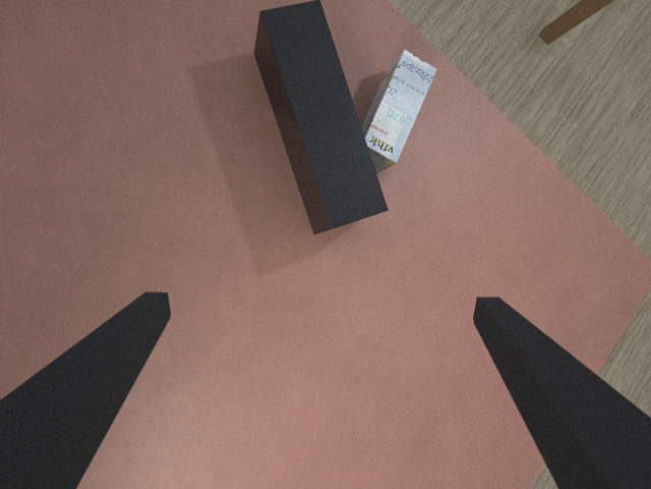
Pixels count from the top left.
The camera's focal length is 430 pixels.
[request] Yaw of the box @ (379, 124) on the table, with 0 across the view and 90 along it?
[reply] 65°
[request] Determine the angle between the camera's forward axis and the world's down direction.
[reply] 14°
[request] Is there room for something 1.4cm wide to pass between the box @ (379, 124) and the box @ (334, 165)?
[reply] no
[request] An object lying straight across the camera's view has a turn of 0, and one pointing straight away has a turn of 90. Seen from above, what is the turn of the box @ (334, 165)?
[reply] 71°
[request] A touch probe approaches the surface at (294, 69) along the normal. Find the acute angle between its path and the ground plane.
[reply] 90°
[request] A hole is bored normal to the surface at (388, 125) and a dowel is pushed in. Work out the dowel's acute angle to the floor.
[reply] 90°
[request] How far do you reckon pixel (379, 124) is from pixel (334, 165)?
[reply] 8.3cm
